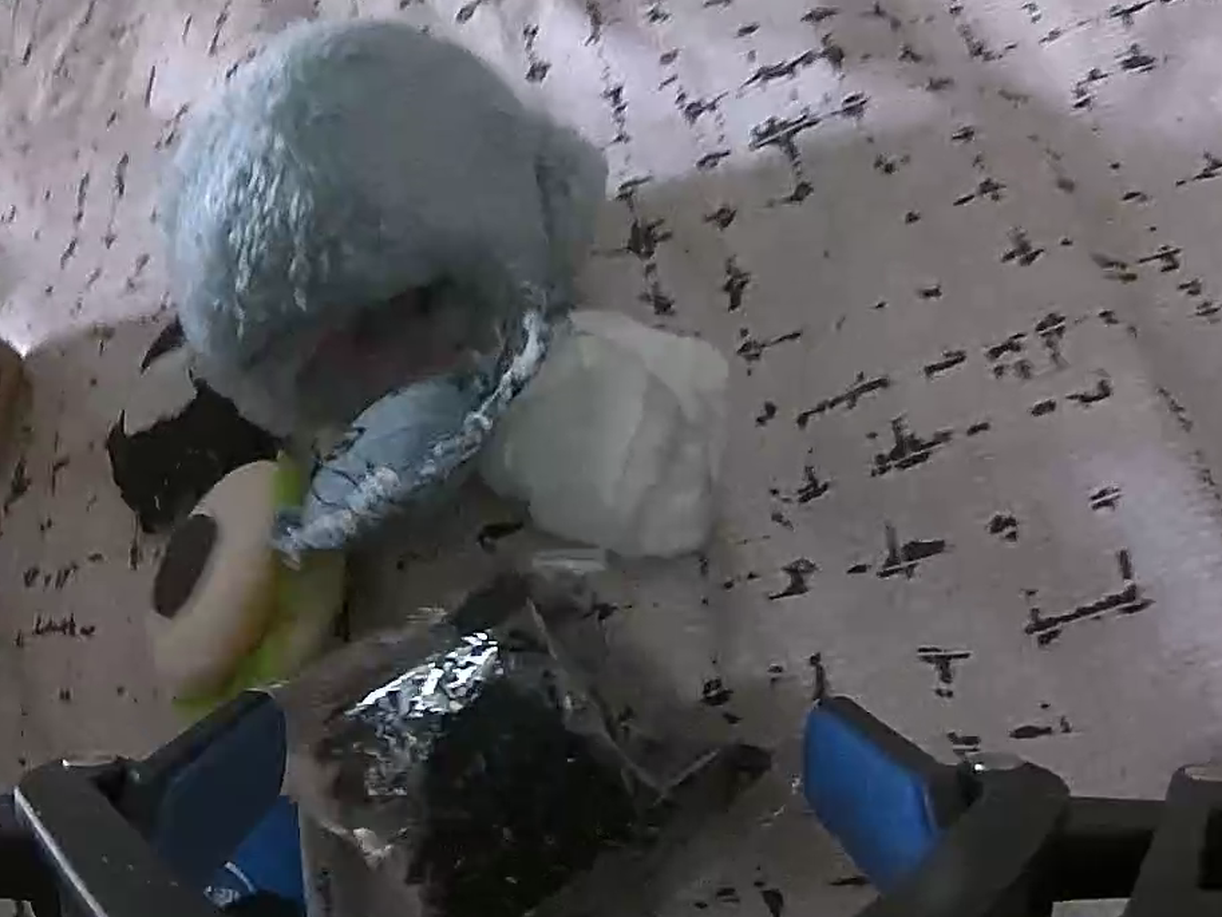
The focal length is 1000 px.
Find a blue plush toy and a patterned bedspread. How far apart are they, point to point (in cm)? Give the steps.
Blue plush toy: at (376, 228), depth ≈ 18.2 cm
Patterned bedspread: at (1104, 143), depth ≈ 20.1 cm
Offset in the image plane ≈ 16.7 cm
Depth offset = 20.1 - 18.2 = 1.9 cm
Distance = √(offset in the image plane² + depth offset²) = √(16.7² + 1.9²) = 16.8 cm
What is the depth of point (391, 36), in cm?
19.7
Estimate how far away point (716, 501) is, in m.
0.194
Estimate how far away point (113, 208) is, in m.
0.339
